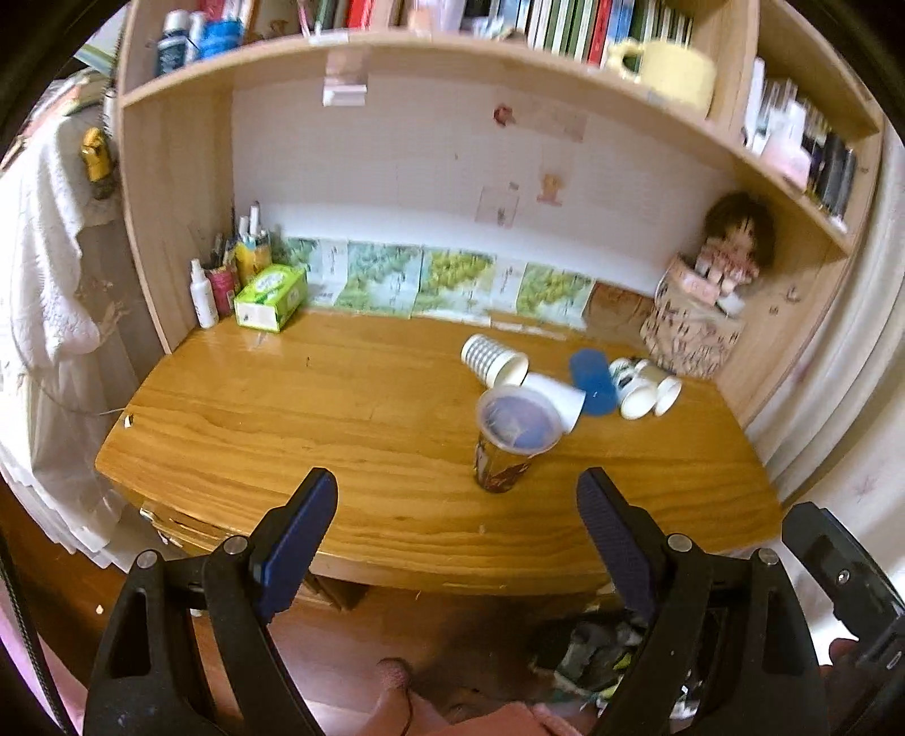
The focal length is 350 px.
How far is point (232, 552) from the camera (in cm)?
6.5
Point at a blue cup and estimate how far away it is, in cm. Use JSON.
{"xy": [589, 366], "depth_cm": 52.3}
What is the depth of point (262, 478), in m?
0.355
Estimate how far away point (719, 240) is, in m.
0.515
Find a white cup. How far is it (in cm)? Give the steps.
Pixel: (495, 364)
Opposite edges: (484, 384), (502, 344)
Size in pixels = sqrt((502 - 484)^2 + (384 - 344)^2) = 44 px
Real size: about 6.2 cm
Distance = focal length * real size / size in pixels = 350 * 6.2 / 44 = 49.3 cm
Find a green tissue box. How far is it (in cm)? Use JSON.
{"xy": [278, 290], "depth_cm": 53.7}
